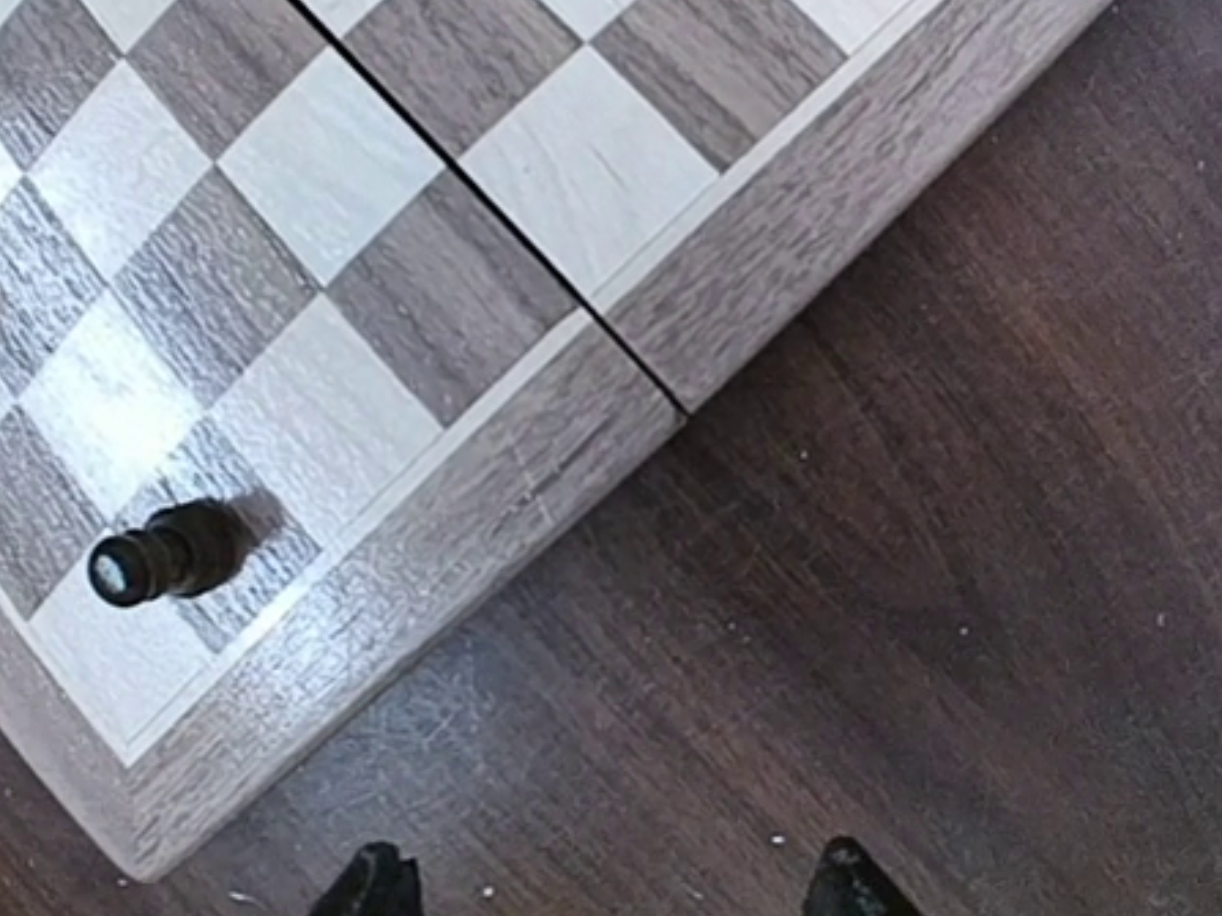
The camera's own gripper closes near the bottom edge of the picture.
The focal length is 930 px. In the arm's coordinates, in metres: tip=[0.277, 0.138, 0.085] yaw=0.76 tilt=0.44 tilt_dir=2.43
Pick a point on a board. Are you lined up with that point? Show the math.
Board: at (345, 129)
Going straight down, the gripper lands at: (627, 686)
Gap right in the picture ≈ -0.043 m
Gap up in the picture ≈ 0.100 m
Picture right, in the arm's axes = (cos(yaw), sin(yaw)) = (cos(0.76), sin(0.76)) = (0.725, 0.689)
Picture up, in the arm's axes = (-sin(yaw), cos(yaw)) = (-0.689, 0.725)
Move = gap right × picture right + gap up × picture up = -0.043 × (0.725, 0.689) + 0.100 × (-0.689, 0.725) = (-0.100, 0.043) m
Goal = tip + move = (0.277, 0.138) + (-0.100, 0.043) = (0.177, 0.181) m
Distance to move = √((-0.100)² + 0.043²) = 0.109 m
Lined up (within 0.02 m)? 0.109 ≥ 0.02, so no
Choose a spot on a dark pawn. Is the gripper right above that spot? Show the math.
Dark pawn: at (187, 548)
Going straight down, the gripper lands at: (627, 686)
Gap right in the picture ≈ -0.067 m
Gap up in the picture ≈ 0.032 m
Picture right, in the arm's axes = (cos(yaw), sin(yaw)) = (cos(0.76), sin(0.76)) = (0.725, 0.689)
Picture up, in the arm's axes = (-sin(yaw), cos(yaw)) = (-0.689, 0.725)
Move = gap right × picture right + gap up × picture up = -0.067 × (0.725, 0.689) + 0.032 × (-0.689, 0.725) = (-0.071, -0.023) m
Goal = tip + move = (0.277, 0.138) + (-0.071, -0.023) = (0.206, 0.115) m
Distance to move = √((-0.071)² + (-0.023)²) = 0.075 m
Lined up (within 0.02 m)? 0.075 ≥ 0.02, so no
